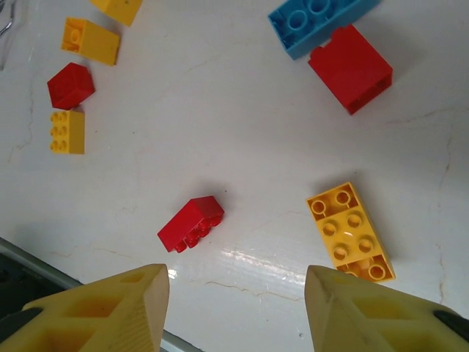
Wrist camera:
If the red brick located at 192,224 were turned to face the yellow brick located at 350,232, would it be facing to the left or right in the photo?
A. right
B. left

A

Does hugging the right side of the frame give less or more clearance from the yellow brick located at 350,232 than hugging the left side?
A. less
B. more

A

